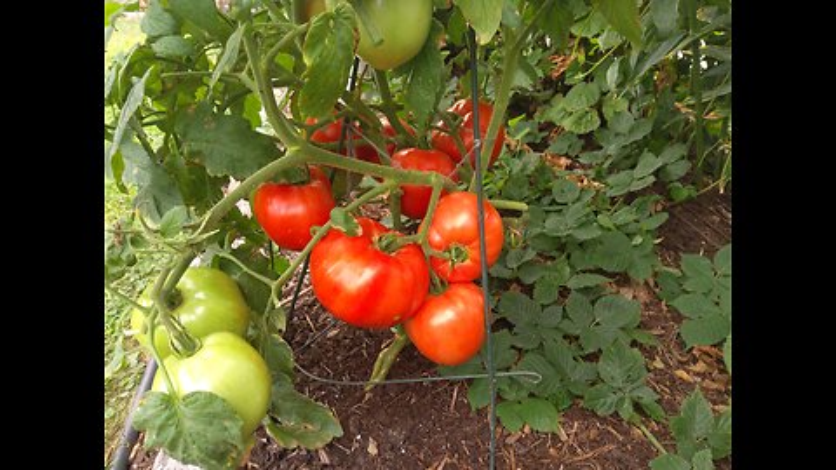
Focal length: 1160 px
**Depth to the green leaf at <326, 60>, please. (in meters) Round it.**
0.80 meters

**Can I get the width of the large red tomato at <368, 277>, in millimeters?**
93 millimeters

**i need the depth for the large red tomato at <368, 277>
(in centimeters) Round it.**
88 centimeters

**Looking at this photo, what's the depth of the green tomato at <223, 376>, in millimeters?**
792 millimeters

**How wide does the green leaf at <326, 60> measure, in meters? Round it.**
0.03 meters

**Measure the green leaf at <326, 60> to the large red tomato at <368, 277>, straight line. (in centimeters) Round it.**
17 centimeters

